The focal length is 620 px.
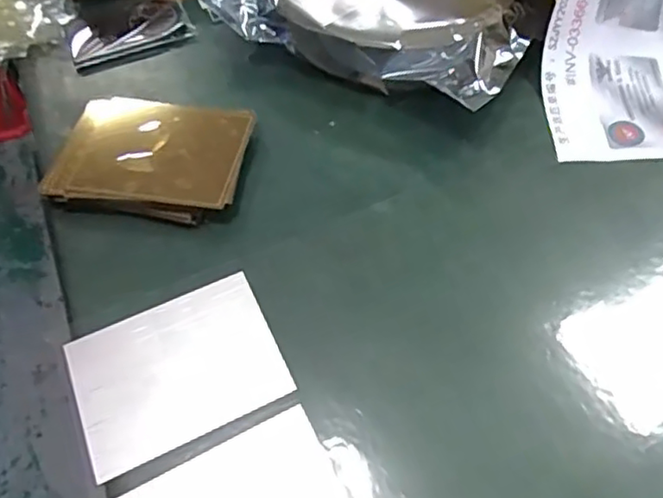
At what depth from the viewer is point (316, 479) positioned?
0.306 metres

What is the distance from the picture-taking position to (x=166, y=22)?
1.597 ft

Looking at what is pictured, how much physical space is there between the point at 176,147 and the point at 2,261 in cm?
110.7

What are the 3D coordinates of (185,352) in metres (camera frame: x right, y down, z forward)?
(-0.077, 0.055, 0.337)

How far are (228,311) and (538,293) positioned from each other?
17.1cm

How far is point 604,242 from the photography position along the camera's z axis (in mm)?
342

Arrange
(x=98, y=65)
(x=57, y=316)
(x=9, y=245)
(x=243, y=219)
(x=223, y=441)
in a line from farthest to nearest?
1. (x=9, y=245)
2. (x=57, y=316)
3. (x=98, y=65)
4. (x=243, y=219)
5. (x=223, y=441)

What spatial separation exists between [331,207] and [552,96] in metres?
0.175

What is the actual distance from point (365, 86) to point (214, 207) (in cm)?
14.1

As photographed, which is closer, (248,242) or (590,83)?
(248,242)

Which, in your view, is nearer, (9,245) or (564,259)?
(564,259)

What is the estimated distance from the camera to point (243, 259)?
36.5cm

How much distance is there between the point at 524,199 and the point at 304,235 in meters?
0.136

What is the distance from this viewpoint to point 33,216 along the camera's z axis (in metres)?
1.426

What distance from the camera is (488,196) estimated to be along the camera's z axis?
373 mm

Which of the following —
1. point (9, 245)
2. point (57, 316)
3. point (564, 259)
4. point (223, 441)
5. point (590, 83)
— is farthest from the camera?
point (9, 245)

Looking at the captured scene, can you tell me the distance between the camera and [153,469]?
302mm

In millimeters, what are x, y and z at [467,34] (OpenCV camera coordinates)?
(91, -143, 404)

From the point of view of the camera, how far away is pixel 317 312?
353mm

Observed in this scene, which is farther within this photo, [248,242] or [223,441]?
[248,242]

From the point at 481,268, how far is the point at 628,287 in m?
0.080

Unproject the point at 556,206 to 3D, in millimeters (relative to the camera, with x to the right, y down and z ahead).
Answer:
(135, -25, 362)

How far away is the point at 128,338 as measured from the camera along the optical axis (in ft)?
1.118
